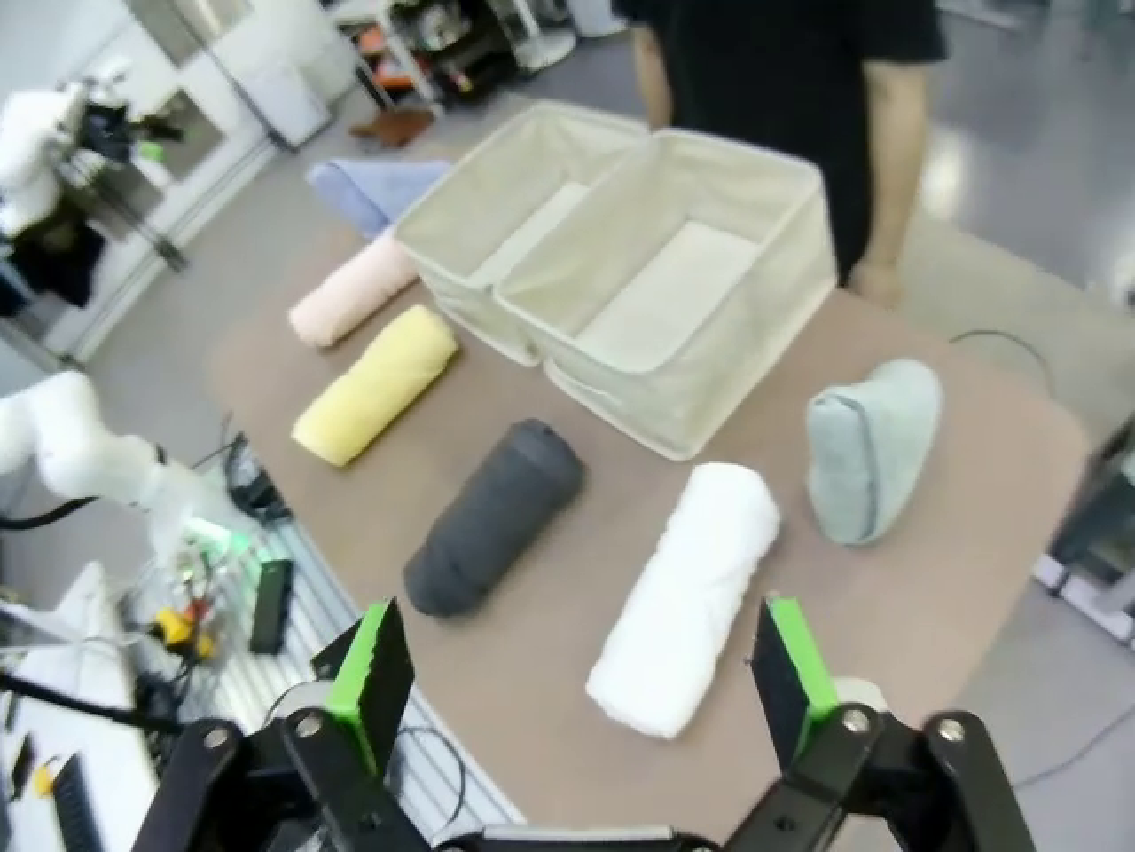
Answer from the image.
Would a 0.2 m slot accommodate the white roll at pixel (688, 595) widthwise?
yes
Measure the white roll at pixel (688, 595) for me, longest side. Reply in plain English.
0.219 m end to end.
